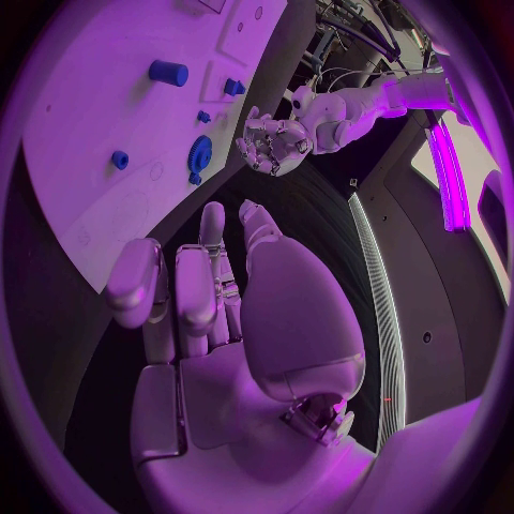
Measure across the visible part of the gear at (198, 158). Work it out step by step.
Real size ≈ 6.1 cm
Opposite edges: (193, 174), (206, 136)
Size in pixels = sqrt((206 - 193)^2 + (174 - 136)^2) = 40 px
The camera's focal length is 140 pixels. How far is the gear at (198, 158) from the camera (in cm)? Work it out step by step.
Distance from the camera = focal length * real size / size in pixels = 140 * 6.1 / 40 = 21.4 cm
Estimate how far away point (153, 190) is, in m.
0.178
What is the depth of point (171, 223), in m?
0.298
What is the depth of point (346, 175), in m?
2.246
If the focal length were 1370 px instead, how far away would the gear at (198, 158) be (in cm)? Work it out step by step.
Distance from the camera = focal length * real size / size in pixels = 1370 * 6.1 / 40 = 208.9 cm
